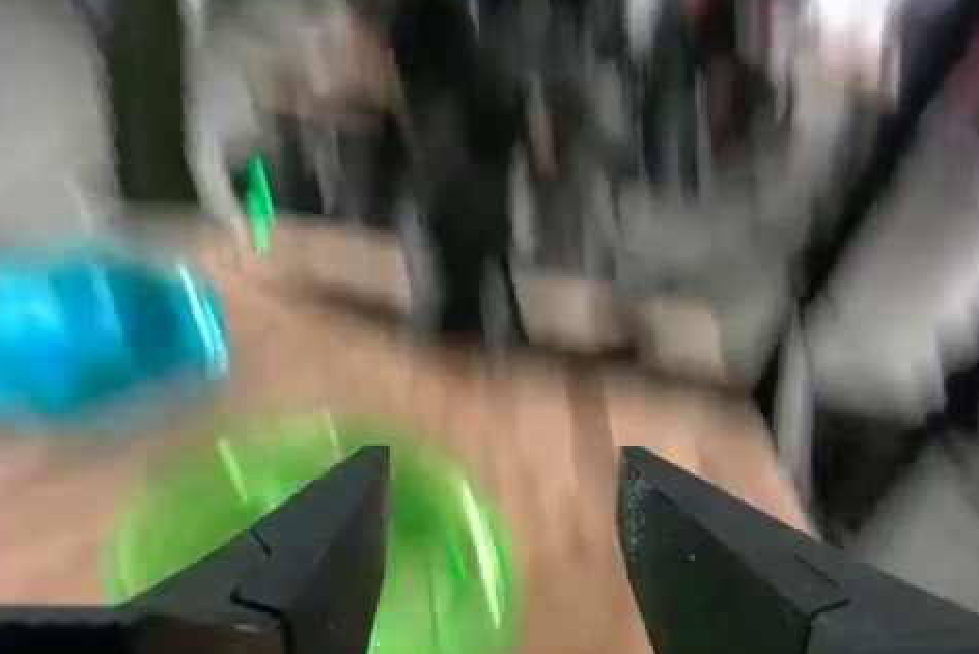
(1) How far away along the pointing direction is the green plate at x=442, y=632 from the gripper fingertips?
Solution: Roughly 11.9 cm.
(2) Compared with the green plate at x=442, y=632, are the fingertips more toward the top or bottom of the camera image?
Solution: The fingertips are closer to the top edge than the green plate at x=442, y=632.
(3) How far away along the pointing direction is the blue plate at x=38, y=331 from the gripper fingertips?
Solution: Roughly 27.1 cm.
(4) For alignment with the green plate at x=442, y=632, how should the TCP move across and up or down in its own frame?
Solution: Move 1.4 cm left and 13.9 cm down.
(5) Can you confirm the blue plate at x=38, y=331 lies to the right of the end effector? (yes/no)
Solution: No.
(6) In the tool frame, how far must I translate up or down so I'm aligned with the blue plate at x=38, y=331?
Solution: You'd move 6.0 cm down.
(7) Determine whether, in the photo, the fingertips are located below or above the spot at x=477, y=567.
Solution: The fingertips appear above the spot at x=477, y=567 in the photo.
